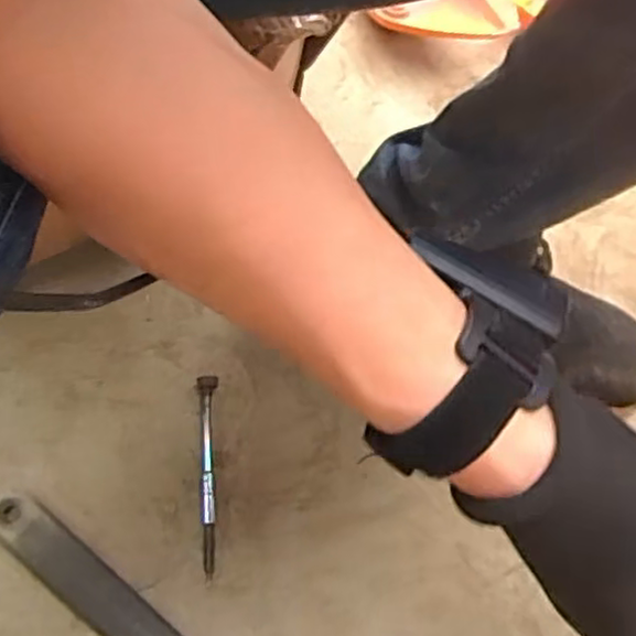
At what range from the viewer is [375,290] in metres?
0.255

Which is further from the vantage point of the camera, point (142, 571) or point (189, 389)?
point (189, 389)

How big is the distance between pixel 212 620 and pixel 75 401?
17.9 centimetres

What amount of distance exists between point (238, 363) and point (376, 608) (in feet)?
0.621

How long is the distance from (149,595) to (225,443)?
4.55 inches

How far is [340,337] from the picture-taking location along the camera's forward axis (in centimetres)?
25.0

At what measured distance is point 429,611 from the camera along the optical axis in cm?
51.5

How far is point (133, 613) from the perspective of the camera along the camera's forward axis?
458 mm

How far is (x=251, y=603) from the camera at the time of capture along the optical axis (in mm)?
488

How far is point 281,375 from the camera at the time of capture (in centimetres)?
57.2

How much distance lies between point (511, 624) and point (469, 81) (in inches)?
20.86

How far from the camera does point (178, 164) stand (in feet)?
0.735

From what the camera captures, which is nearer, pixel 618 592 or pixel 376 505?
pixel 618 592

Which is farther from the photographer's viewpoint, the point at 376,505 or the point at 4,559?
the point at 376,505

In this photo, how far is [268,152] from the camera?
241mm

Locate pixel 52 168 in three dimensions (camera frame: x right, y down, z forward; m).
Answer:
(-0.084, -0.047, 0.217)

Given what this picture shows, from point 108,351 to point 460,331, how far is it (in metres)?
0.354

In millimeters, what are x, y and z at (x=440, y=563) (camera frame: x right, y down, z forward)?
(73, 160, 529)

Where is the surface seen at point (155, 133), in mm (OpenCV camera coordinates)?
(-51, -58, 219)

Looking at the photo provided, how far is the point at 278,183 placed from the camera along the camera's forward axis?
9.52 inches

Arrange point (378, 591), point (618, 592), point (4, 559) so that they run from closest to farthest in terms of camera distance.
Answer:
1. point (618, 592)
2. point (4, 559)
3. point (378, 591)

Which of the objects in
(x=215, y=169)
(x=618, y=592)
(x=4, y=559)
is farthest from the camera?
(x=4, y=559)
